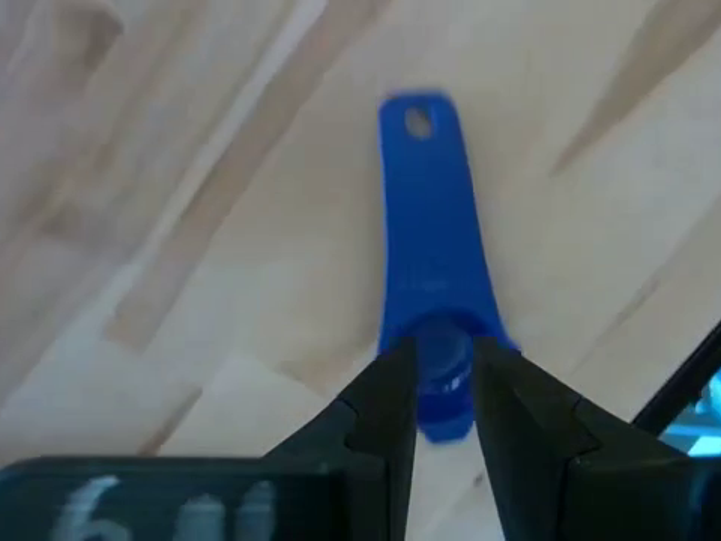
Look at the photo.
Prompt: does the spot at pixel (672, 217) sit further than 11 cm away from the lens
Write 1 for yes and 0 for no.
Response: 1

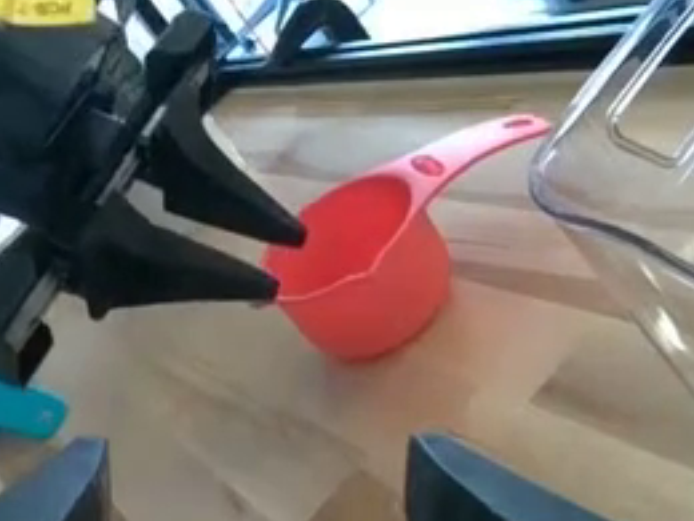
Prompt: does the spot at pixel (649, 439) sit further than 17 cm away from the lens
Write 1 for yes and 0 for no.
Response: 1

